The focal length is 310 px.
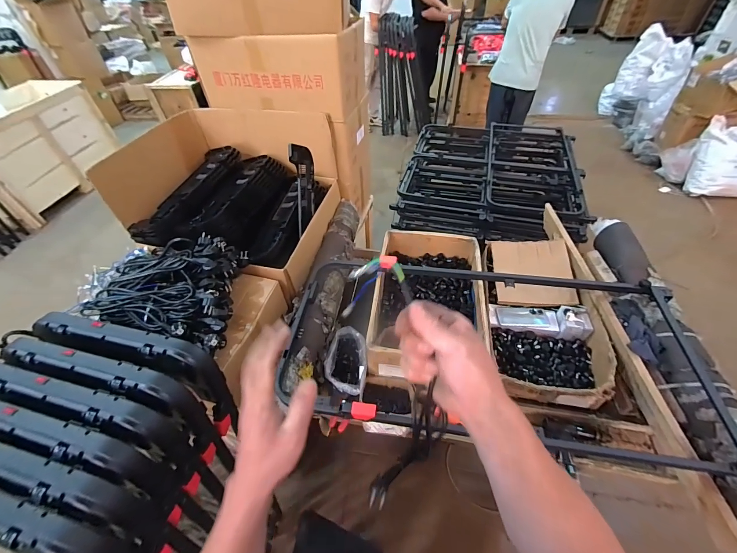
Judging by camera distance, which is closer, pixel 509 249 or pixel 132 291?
pixel 132 291

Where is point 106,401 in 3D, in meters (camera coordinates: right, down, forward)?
(-0.507, 0.241, 0.607)

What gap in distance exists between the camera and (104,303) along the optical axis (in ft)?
2.72

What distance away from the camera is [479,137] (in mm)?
2424

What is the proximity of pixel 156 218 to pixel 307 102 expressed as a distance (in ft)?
2.12

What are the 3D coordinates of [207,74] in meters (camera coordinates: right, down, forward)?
(-0.566, -0.708, 1.104)

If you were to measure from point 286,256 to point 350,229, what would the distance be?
12.47 inches

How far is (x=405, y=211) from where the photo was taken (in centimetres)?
189.8

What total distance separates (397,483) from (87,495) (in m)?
1.14

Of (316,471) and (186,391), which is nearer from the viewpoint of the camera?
(186,391)

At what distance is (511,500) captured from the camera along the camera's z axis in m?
0.35

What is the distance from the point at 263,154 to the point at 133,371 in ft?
3.19

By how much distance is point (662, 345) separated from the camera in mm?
838

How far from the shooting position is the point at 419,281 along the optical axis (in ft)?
3.94

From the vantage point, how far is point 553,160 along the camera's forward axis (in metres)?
2.34

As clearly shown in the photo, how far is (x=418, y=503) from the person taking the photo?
1.32 m

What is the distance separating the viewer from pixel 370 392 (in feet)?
3.17

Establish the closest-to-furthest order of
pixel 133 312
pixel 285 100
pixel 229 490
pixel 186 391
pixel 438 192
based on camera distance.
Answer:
pixel 229 490
pixel 186 391
pixel 133 312
pixel 285 100
pixel 438 192

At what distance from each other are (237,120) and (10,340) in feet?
3.16

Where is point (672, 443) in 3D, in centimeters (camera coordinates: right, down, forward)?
(70.5, 38.6, 72.9)

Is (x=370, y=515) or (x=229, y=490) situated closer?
(x=229, y=490)

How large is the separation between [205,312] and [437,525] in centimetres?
125.5

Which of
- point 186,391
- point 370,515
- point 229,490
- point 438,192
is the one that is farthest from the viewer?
point 438,192
